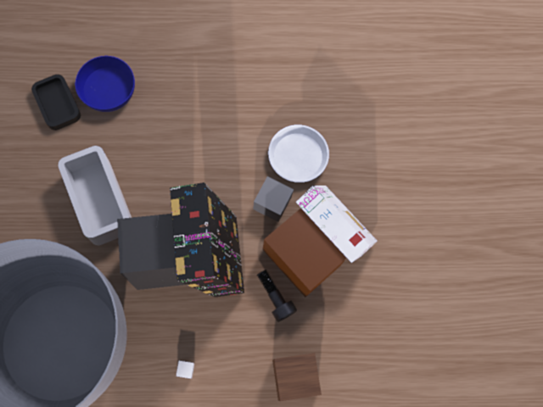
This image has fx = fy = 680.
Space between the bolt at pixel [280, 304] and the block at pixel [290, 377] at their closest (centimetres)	5 centimeters
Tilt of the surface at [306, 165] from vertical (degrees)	90°
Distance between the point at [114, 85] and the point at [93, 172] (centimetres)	13 centimeters
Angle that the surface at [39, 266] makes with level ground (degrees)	78°
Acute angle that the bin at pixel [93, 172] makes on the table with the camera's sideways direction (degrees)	66°
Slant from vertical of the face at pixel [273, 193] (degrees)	90°
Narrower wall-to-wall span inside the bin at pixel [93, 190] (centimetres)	5 centimeters
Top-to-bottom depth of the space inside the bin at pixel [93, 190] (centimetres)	4 centimeters
